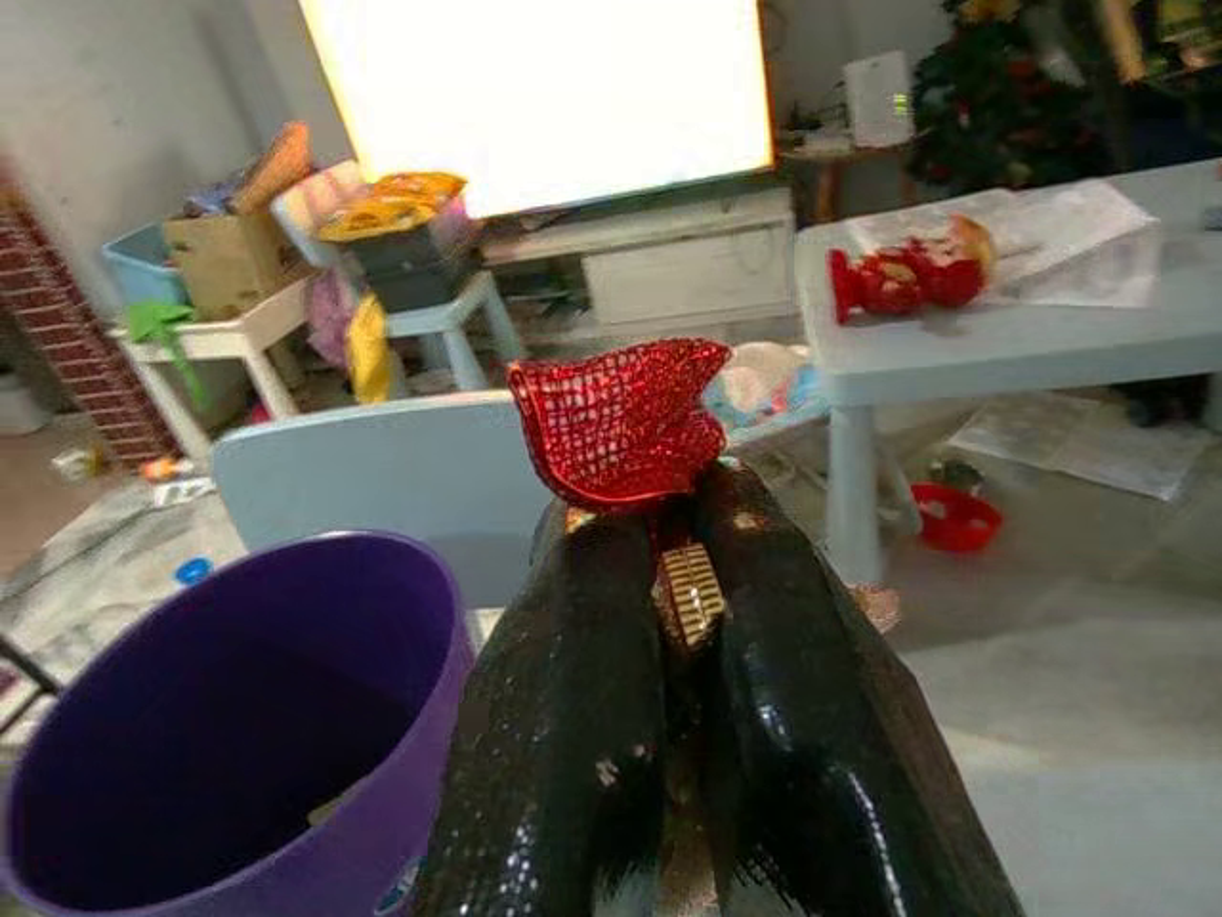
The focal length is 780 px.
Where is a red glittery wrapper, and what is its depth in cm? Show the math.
Location: (621, 438)
Endpoints: (527, 444), (709, 416)
Size in the image = √((709 − 527)² + (444 − 416)²) = 184 px
Real size ≈ 2.0 cm
Distance from the camera = focal length × real size / size in the image = 780 × 2.0 / 184 = 8.5 cm
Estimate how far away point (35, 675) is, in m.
1.17
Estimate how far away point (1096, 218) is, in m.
1.03
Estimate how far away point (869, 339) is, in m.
0.93
